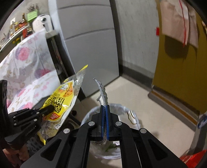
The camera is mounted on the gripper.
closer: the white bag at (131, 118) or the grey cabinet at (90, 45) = The white bag
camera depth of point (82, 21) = 41.9 centimeters
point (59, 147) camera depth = 4.2 centimeters
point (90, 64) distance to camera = 66.4 centimeters
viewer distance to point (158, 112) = 58.7 centimeters
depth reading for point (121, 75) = 103.3 centimeters
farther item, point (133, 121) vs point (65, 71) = Point (65, 71)
